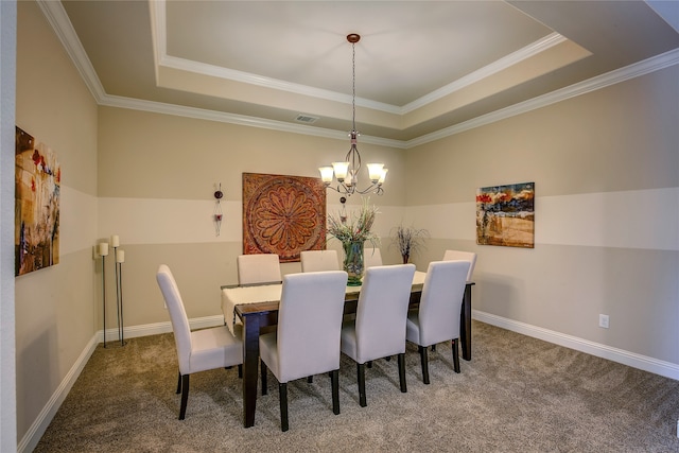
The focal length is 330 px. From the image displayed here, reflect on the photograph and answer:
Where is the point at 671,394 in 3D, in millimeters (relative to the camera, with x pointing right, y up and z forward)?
(2475, -1251, 2496)

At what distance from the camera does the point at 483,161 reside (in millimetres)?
4277

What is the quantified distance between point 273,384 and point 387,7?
3.08 metres

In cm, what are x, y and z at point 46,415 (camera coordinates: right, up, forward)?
(-183, -118, 209)

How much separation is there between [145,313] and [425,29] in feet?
13.3

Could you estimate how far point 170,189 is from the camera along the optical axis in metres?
3.90

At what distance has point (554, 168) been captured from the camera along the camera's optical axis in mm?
3539

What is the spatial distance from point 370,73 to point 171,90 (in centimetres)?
210

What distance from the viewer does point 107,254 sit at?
11.5 ft

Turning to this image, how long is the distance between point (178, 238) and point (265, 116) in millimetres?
1829

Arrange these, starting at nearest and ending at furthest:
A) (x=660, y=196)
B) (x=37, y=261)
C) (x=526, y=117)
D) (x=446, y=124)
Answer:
(x=37, y=261), (x=660, y=196), (x=526, y=117), (x=446, y=124)

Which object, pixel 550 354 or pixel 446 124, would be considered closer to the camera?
pixel 550 354

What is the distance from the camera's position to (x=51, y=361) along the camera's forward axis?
2246mm

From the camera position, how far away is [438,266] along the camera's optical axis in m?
2.60

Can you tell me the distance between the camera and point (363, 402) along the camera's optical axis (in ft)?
7.72

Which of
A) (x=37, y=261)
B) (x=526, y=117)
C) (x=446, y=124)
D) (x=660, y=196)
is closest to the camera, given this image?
(x=37, y=261)

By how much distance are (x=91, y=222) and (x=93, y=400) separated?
5.74ft

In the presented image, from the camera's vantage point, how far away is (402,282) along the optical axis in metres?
2.44

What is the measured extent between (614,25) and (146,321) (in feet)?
16.5

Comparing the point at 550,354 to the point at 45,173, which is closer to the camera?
the point at 45,173

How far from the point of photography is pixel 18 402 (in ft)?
5.77

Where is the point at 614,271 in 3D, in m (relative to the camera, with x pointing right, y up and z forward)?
(2.55, -0.41, 3.09)

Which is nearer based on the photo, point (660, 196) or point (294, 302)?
point (294, 302)
